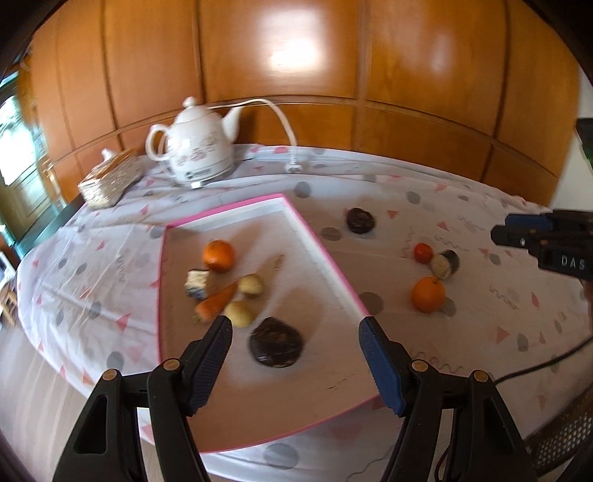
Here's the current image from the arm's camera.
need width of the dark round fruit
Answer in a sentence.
It's about 4.6 centimeters across.

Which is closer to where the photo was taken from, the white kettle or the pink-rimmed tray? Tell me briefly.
Closer: the pink-rimmed tray

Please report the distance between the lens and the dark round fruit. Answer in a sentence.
I'd say 17.8 centimeters.

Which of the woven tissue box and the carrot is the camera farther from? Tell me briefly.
Probably the woven tissue box.

